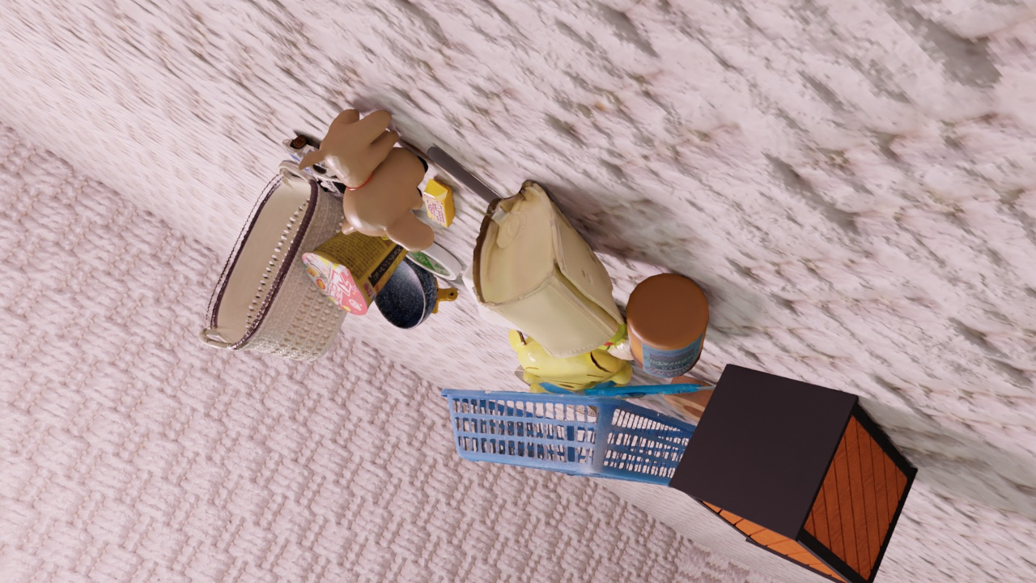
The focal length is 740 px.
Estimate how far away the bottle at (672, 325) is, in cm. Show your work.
Edge pixels: (667, 273), (667, 378)
Real size parallel to the image plane ≈ 9.6 cm
Size in pixels = 378 − 273 = 105 px
Depth = focal length × real size / size in pixels = 740 × 9.6 / 105 = 67.7 cm
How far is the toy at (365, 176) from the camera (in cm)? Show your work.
Edge pixels: (337, 115), (427, 248)
Real size parallel to the image plane ≈ 14.2 cm
Size in pixels = √((427 − 337)² + (248 − 115)²) = 161 px
Depth = focal length × real size / size in pixels = 740 × 14.2 / 161 = 65.3 cm
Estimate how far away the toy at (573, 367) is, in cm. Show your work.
Edge pixels: (510, 345), (632, 373)
Real size parallel to the image plane ≈ 16.1 cm
Size in pixels = √((632 − 510)² + (373 − 345)²) = 125 px
Depth = focal length × real size / size in pixels = 740 × 16.1 / 125 = 95.3 cm
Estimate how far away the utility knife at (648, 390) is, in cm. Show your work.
Edge pixels: (582, 393), (713, 388)
Real size parallel to the image plane ≈ 15.5 cm
Size in pixels = √((713 − 582)² + (393 − 388)²) = 131 px
Depth = focal length × real size / size in pixels = 740 × 15.5 / 131 = 87.6 cm
